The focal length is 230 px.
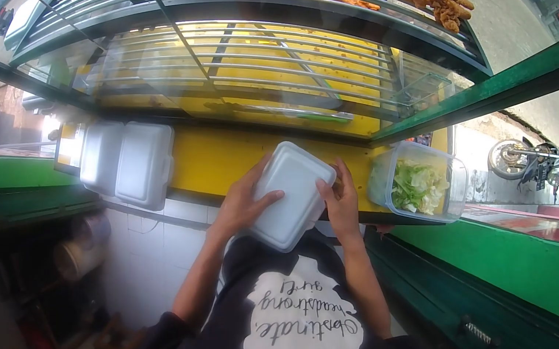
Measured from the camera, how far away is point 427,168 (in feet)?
1.466

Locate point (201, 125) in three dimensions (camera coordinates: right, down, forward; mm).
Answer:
(-163, -102, 445)

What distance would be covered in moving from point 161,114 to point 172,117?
0.027 metres

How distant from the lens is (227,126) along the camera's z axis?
1.500 feet

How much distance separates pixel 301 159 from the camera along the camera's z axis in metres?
0.407

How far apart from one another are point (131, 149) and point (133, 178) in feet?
0.205

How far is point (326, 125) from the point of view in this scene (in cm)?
43.8

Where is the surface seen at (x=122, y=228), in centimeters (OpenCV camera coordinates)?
(-104.0, 37.3, 121.2)

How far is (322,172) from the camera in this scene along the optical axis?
0.407m

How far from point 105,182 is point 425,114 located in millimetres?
609

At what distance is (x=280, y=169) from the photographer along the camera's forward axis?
1.317 feet

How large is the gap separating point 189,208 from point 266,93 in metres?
1.158

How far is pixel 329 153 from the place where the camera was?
48.4 centimetres

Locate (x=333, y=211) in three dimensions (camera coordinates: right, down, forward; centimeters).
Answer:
(9.1, 6.3, 37.0)

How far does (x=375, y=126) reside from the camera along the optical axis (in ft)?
1.428

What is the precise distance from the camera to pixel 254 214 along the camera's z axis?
1.244 feet
